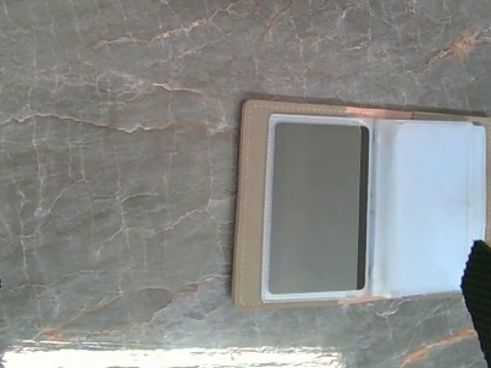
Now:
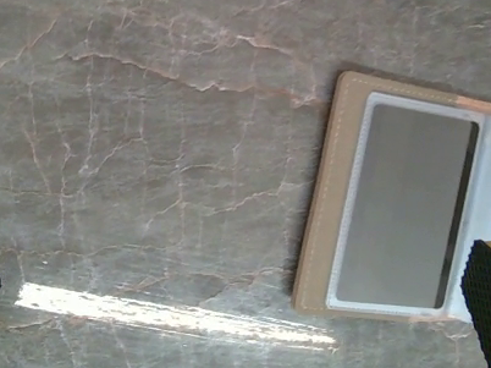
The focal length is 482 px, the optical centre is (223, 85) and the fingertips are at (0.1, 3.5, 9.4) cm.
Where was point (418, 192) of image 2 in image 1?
[326, 192]
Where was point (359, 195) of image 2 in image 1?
[275, 201]
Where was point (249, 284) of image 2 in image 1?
[194, 291]
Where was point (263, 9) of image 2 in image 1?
[171, 59]
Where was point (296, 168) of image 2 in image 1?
[219, 186]
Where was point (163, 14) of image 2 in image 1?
[89, 74]
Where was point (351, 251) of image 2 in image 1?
[275, 250]
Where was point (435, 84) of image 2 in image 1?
[327, 100]
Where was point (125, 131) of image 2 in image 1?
[69, 174]
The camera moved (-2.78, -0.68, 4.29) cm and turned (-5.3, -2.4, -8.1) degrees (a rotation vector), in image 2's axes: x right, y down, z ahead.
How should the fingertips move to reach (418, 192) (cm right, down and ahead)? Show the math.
Same point in image 1: (326, 192)
Lens distortion: small
With the camera's turn undone = (326, 192) rotated by (5.3, 2.4, 8.1) degrees = (332, 162)
Disparity in x = 332 − 418 = -86 px
Pixels from centre = 332 − 223 = 109 px
Depth = (focal length × move right − pixels from centre × move ahead) / disparity = (482 × (-2.78) − 109 × 4.29) / (-86) = (-1339.96 − 467.61) / (-86) = -1807.57 / (-86) = 21.0 cm
Right of the camera = (x − centre x) × depth / focal length = (418 − 223) × 21.0 / 482 = 8.5 cm
Down from the camera = (y − centre y) × depth / focal length = (192 − 85) × 21.0 / 482 = 4.7 cm
From the fingertips = (right, down, depth) − fingertips = (8.5, 4.7, 21.0) − (0.1, 3.5, 9.4) = (8.4, 1.2, 11.6) cm
Is that point where the fingertips would close? no
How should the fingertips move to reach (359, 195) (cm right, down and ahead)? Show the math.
Same point in image 1: (275, 201)
Lens distortion: small
With the camera's turn undone = (275, 201) rotated by (5.3, 2.4, 8.1) degrees = (281, 163)
Disparity in x = 281 − 359 = -78 px
Pixels from centre = 281 − 223 = 58 px
Depth = (focal length × move right − pixels from centre × move ahead) / disparity = (482 × (-2.78) − 58 × 4.29) / (-78) = (-1339.96 − 248.82) / (-78) = -1588.78 / (-78) = 20.4 cm
Right of the camera = (x − centre x) × depth / focal length = (359 − 223) × 20.4 / 482 = 5.8 cm
Down from the camera = (y − centre y) × depth / focal length = (195 − 85) × 20.4 / 482 = 4.7 cm
From the fingertips = (right, down, depth) − fingertips = (5.8, 4.7, 20.4) − (0.1, 3.5, 9.4) = (5.7, 1.2, 11.0) cm
Is that point where the fingertips would close? no
